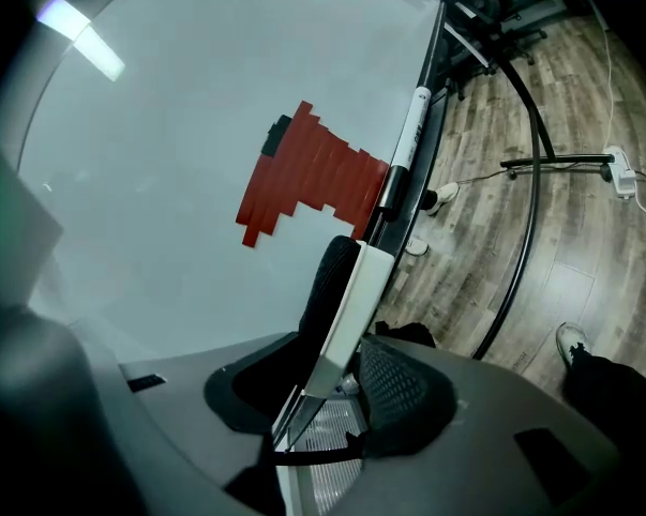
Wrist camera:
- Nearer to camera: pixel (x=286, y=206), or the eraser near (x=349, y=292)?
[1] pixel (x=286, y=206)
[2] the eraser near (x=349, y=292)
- 2
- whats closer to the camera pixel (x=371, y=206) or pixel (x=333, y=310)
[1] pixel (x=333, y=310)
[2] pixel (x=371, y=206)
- 1
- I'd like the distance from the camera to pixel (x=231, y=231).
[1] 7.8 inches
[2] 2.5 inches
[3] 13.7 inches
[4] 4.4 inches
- 4
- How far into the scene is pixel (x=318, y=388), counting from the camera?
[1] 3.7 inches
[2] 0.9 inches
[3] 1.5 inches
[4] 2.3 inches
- 1
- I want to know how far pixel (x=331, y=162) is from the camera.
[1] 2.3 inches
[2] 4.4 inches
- 2
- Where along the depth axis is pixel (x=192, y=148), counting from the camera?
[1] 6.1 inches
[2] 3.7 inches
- 2
